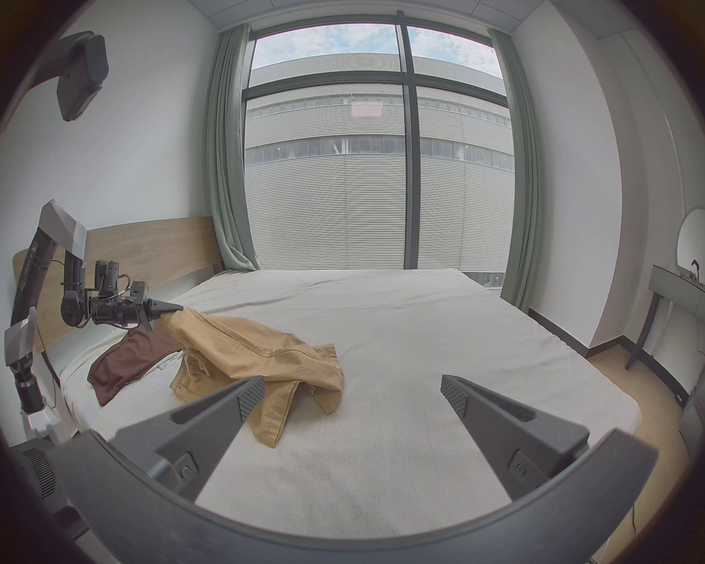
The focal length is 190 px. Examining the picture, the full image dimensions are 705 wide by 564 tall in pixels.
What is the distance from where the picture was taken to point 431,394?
0.369 m

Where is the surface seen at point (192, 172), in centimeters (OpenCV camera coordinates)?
(-124.6, -85.9, 108.2)

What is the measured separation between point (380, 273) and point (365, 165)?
86.6 cm

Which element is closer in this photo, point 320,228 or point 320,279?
point 320,279

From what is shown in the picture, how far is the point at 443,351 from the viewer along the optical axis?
1.674 ft

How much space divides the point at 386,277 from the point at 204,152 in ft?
5.859

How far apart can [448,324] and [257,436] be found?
0.675 metres

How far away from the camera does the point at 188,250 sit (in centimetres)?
109.2

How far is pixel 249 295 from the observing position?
95.8 centimetres

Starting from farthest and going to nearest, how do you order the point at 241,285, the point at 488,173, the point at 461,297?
1. the point at 488,173
2. the point at 241,285
3. the point at 461,297

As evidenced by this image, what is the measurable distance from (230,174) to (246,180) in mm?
164

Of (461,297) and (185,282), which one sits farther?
(185,282)

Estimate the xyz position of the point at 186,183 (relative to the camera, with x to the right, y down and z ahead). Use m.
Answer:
(-1.245, -0.745, 1.047)

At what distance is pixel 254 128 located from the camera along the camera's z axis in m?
1.229

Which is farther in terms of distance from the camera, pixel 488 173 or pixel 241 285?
pixel 488 173

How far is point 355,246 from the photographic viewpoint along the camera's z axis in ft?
5.000

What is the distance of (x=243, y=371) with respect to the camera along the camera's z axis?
0.318 metres

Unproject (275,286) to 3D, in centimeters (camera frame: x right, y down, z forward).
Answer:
(-45.4, 2.5, 108.6)

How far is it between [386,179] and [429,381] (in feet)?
4.751

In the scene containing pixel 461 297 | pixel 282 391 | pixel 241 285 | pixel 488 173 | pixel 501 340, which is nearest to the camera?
pixel 282 391

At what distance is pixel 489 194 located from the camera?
4.202 feet

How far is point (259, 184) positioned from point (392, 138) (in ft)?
3.755

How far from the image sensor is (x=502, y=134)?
3.677ft
